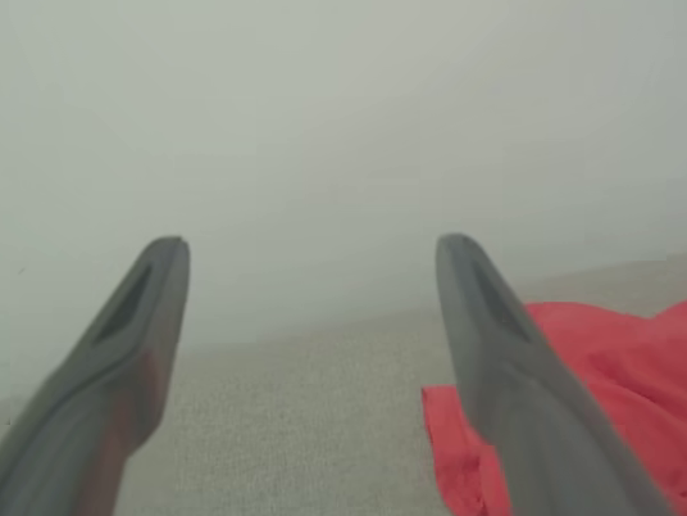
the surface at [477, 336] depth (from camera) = 0.085 m
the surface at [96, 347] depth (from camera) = 0.082 m
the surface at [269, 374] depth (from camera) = 0.454 m
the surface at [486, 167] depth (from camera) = 0.613 m
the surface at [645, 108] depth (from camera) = 0.601 m
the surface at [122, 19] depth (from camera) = 0.527 m
